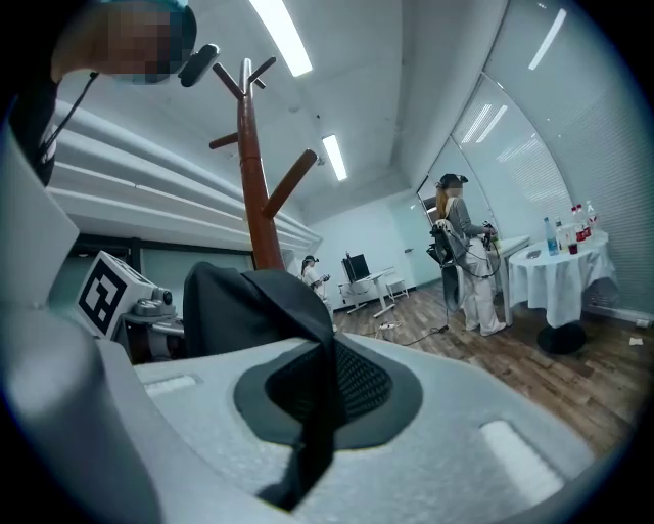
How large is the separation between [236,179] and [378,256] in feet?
11.559

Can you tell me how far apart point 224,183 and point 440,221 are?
6.559ft

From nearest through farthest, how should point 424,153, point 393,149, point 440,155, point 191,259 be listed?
point 191,259 → point 440,155 → point 424,153 → point 393,149

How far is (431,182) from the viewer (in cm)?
278.0

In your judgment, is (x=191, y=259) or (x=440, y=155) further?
(x=440, y=155)

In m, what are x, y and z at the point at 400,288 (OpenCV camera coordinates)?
(1.788, 0.782, 3.698)

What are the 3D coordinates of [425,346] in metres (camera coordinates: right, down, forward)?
(1.062, 0.987, 1.417)

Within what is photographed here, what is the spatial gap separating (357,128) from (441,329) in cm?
357.5

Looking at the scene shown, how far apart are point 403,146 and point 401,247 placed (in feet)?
8.312

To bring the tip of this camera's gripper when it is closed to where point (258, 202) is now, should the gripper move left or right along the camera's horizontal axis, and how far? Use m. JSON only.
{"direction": "left", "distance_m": 0.082}

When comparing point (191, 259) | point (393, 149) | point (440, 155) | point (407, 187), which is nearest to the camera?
point (191, 259)

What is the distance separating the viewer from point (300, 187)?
12.256 ft

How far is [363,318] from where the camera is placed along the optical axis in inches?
119.88

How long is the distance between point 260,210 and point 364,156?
13.407 feet

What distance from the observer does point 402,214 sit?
3812mm

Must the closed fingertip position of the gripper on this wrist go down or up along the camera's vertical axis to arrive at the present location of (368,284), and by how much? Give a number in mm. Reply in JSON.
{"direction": "down", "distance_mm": 630}

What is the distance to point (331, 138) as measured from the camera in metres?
1.937

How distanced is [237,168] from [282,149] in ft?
2.844

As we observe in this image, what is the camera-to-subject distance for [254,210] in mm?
173

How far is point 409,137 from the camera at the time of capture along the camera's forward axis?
2.657 m

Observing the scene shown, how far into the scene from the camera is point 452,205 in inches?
45.08

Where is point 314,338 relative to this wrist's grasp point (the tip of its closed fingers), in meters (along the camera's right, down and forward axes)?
(-0.004, 0.003, -0.006)

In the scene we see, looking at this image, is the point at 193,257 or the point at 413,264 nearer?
the point at 193,257

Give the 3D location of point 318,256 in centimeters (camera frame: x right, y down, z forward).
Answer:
(-32.5, -2.8, 438.9)

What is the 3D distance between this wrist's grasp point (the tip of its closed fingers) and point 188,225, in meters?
1.825

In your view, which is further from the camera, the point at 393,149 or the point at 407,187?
the point at 407,187

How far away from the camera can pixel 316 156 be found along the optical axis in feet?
0.527
